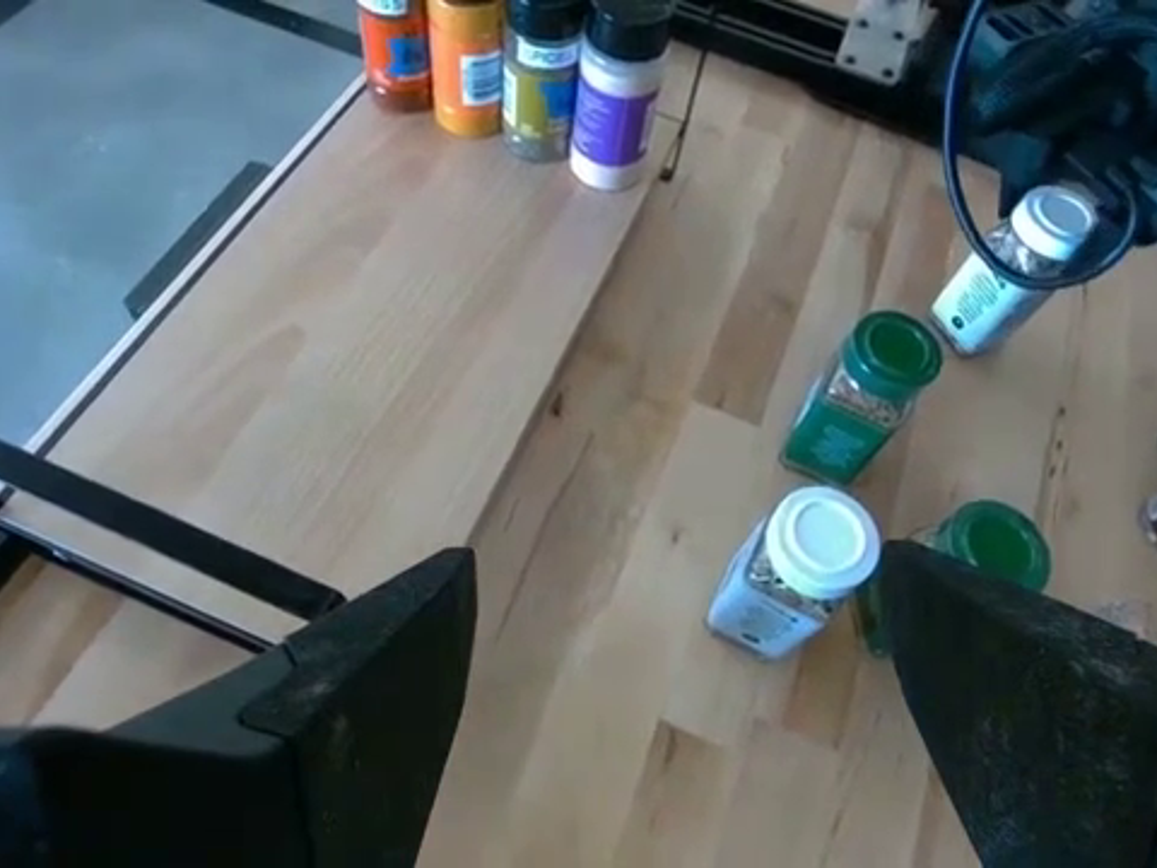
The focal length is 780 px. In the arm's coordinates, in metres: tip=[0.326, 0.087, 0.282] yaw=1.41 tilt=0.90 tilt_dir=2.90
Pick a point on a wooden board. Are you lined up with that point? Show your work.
Wooden board: at (659, 751)
Spot straight below the gripper: (560, 813)
Gap right in the image ~ 0.047 m
Gap up in the image ~ 0.028 m
Image right, in the arm's axes = (cos(yaw), sin(yaw)) = (cos(1.41), sin(1.41)) = (0.160, 0.987)
Image up, in the arm's axes = (-sin(yaw), cos(yaw)) = (-0.987, 0.160)
Move = gap right * image right + gap up * image up = 0.047 * (0.160, 0.987) + 0.028 * (-0.987, 0.160) = (-0.020, 0.051) m
New position = tip + move = (0.326, 0.087) + (-0.020, 0.051) = (0.306, 0.138) m
Distance to move = sqrt((-0.020)**2 + 0.051**2) = 0.055 m
Lined up (within 0.02 m)? 0.055 >= 0.02, so no
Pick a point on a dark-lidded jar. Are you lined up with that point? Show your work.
Dark-lidded jar: at (885, 365)
Spot straight below the gripper: (560, 813)
Gap right in the image ~ 0.142 m
Gap up in the image ~ 0.180 m
Image right, in the arm's axes = (cos(yaw), sin(yaw)) = (cos(1.41), sin(1.41)) = (0.160, 0.987)
Image up, in the arm's axes = (-sin(yaw), cos(yaw)) = (-0.987, 0.160)
Move = gap right * image right + gap up * image up = 0.142 * (0.160, 0.987) + 0.180 * (-0.987, 0.160) = (-0.155, 0.169) m
New position = tip + move = (0.326, 0.087) + (-0.155, 0.169) = (0.171, 0.256) m
Distance to move = sqrt((-0.155)**2 + 0.169**2) = 0.229 m
Lined up (within 0.02 m)? 0.229 >= 0.02, so no
